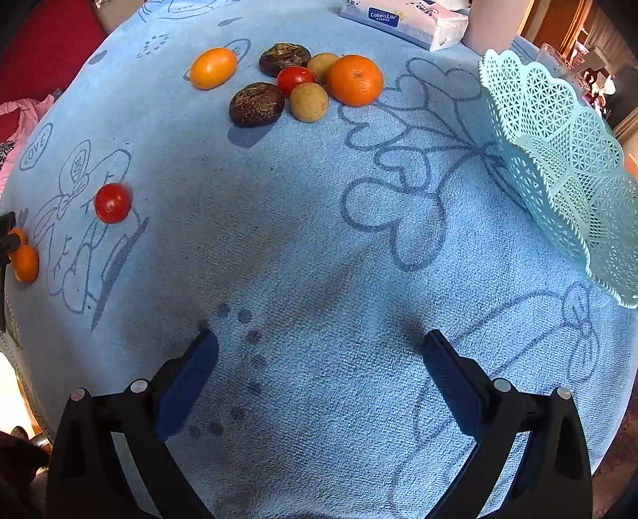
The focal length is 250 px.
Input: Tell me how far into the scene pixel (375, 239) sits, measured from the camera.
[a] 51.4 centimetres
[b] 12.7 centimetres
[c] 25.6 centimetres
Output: b
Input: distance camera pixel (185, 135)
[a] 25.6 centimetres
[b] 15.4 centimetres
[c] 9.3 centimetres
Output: b
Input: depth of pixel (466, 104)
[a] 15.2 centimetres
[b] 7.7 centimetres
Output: a
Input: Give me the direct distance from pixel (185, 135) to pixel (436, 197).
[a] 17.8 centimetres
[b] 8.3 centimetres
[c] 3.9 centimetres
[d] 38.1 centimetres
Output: a
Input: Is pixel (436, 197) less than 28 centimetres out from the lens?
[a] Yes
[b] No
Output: a
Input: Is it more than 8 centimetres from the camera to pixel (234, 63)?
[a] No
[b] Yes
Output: b
